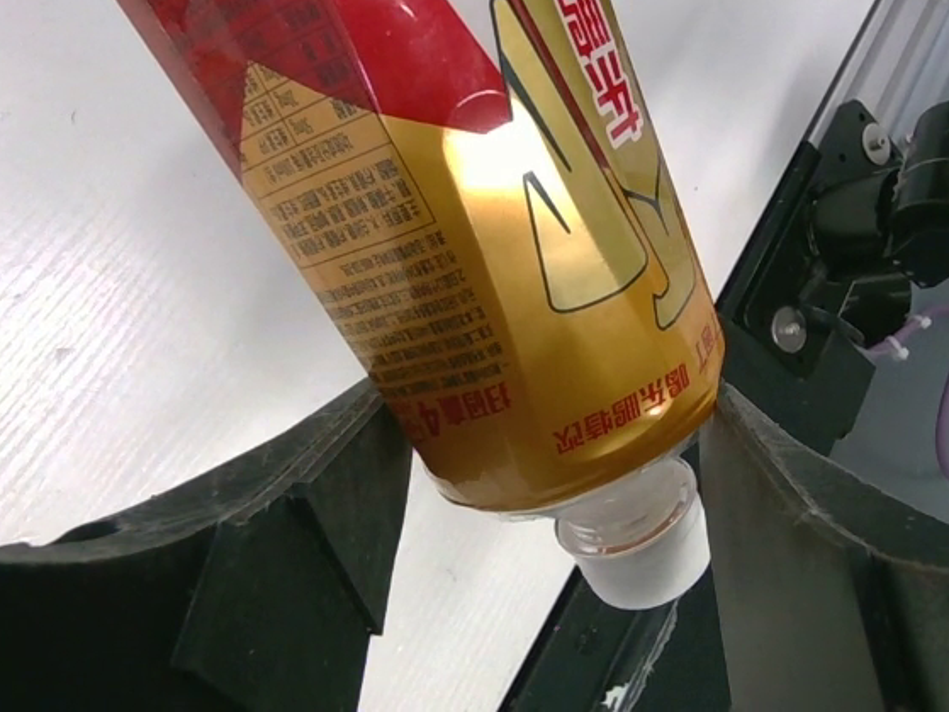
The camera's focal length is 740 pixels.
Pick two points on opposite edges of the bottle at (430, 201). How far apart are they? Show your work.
Actual size ~ 5.9 cm
Edges: (309, 282), (630, 69)
Size in pixels = sqrt((630 - 309)**2 + (282 - 69)**2) = 385 px
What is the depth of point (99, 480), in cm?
28.3
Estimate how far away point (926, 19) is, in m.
0.581
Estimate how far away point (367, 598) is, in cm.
11.6
